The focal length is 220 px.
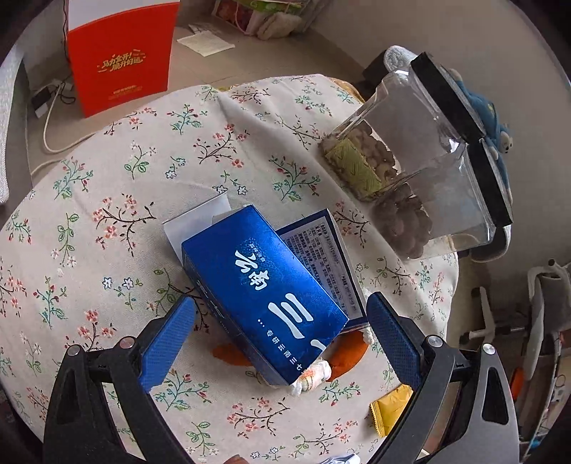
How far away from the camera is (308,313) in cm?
12.3

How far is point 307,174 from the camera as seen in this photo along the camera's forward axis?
0.679 feet

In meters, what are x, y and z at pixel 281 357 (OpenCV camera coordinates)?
(0.000, 0.067, 0.109)

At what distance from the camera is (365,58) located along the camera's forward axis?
0.748 metres

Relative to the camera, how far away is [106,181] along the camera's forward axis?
139 mm

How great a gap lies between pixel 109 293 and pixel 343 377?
223mm

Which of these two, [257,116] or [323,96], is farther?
[323,96]

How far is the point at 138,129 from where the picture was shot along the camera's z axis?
15.9cm

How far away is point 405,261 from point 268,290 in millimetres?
211

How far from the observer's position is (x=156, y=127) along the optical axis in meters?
0.168

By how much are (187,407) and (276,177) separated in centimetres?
21.9

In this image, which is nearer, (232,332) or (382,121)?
(232,332)

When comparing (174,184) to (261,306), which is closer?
(261,306)

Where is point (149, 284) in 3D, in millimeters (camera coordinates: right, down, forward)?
(-97, 36, 139)

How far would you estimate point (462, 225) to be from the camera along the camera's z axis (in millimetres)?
166

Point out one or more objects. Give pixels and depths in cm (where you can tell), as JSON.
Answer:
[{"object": "opened blue carton", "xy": [264, 293], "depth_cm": 12.3}, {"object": "red bag", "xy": [121, 54]}]

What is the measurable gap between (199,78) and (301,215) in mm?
617

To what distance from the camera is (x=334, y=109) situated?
26.3cm
